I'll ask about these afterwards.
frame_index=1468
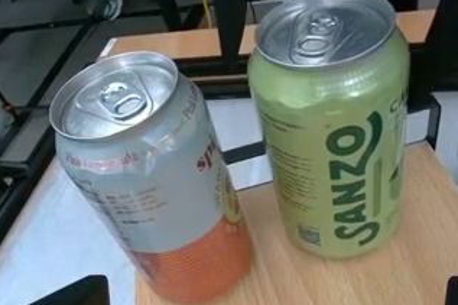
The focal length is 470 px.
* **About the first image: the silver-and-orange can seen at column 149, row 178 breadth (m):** 0.06
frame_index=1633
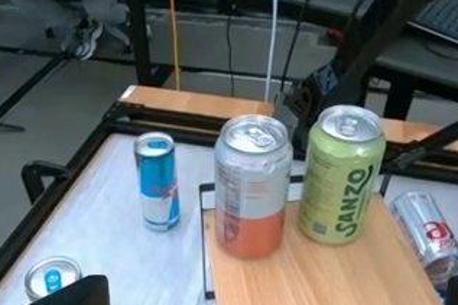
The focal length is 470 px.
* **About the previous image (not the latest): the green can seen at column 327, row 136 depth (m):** 0.18
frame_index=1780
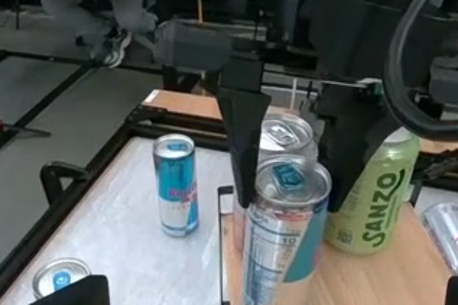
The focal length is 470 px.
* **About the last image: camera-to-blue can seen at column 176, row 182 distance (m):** 0.59
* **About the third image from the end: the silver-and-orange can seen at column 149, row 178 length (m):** 0.13
